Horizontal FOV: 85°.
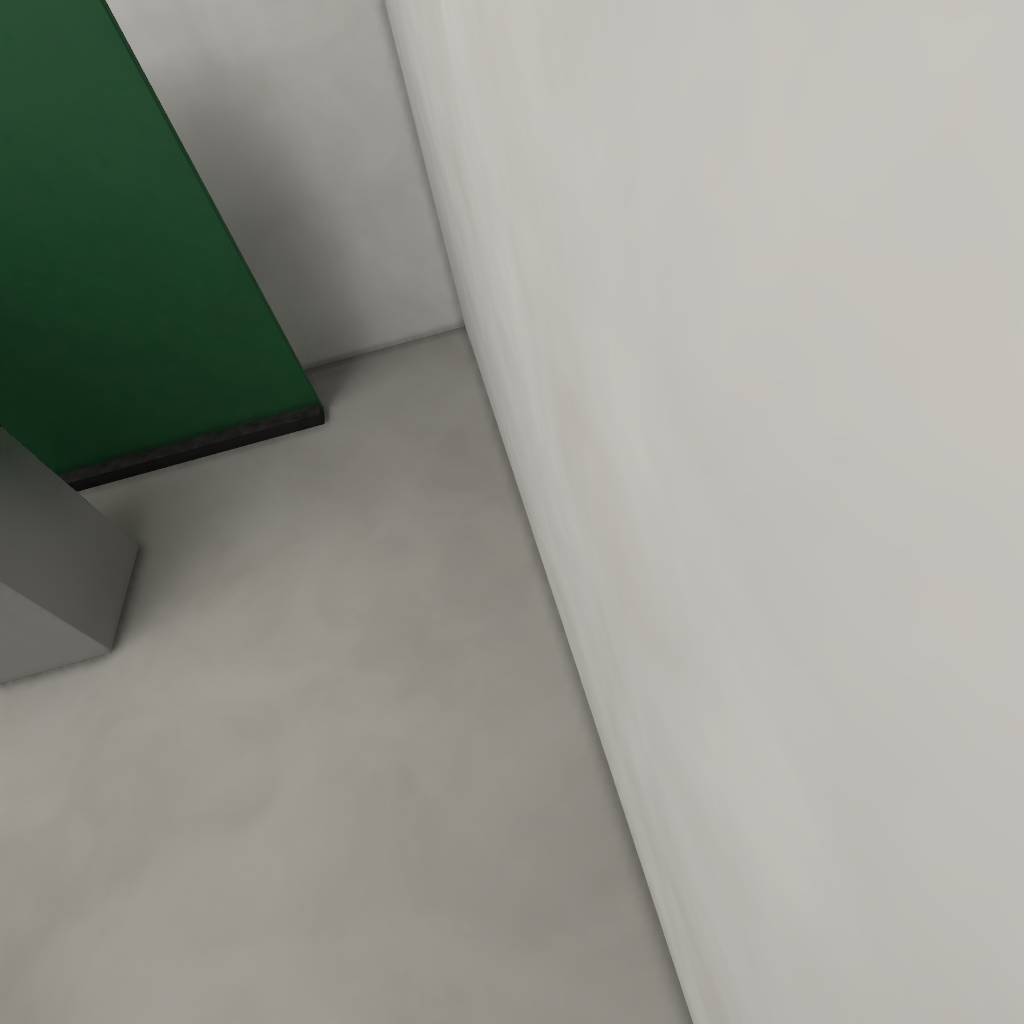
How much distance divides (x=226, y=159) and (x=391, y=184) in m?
0.538

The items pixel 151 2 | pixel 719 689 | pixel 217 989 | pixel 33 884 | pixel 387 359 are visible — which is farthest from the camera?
pixel 387 359

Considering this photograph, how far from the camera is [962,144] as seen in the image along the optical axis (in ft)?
0.297

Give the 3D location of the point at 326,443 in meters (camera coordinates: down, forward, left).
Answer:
(-0.261, 2.129, 0.708)

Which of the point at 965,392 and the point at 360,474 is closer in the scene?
the point at 965,392

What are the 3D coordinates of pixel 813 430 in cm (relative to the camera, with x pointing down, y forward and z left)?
(-2.2, 15.2, -8.2)

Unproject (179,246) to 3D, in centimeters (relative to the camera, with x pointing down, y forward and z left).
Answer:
(-80.8, 169.9, 101.2)

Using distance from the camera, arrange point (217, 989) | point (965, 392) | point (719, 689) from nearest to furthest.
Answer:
point (965, 392) → point (719, 689) → point (217, 989)

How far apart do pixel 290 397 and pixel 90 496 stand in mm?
856

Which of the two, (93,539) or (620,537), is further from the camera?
(93,539)

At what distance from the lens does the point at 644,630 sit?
451 millimetres

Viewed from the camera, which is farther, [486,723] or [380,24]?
[380,24]

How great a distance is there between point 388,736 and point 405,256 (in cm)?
178.0

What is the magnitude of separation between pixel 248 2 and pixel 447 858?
2317 millimetres

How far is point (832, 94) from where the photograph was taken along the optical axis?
0.114 meters

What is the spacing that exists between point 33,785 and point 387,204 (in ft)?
6.869

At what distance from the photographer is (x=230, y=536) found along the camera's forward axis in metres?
1.898

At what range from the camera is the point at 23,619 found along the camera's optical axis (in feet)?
4.846

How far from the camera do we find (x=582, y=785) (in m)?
1.243

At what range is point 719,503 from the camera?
0.229 meters

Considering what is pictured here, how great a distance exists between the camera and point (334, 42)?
1.699 metres

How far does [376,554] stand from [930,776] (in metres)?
1.693

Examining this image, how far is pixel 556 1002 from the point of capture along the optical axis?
3.352ft
